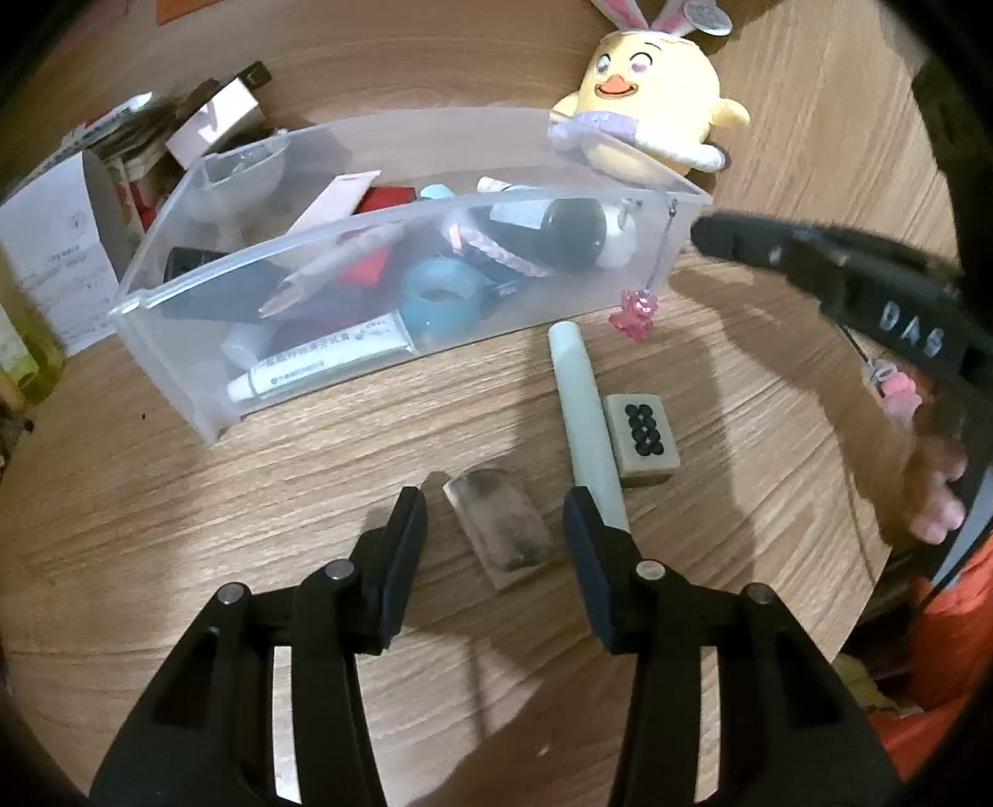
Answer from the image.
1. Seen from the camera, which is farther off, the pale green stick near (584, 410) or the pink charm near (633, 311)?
pink charm
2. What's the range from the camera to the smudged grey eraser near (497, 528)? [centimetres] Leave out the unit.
11.7
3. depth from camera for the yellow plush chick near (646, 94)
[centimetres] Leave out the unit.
23.2
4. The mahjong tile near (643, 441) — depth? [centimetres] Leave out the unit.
13.5
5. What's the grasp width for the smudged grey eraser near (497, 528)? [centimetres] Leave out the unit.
2.5
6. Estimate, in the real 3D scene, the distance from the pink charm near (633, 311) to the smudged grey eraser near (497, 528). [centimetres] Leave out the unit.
13.0
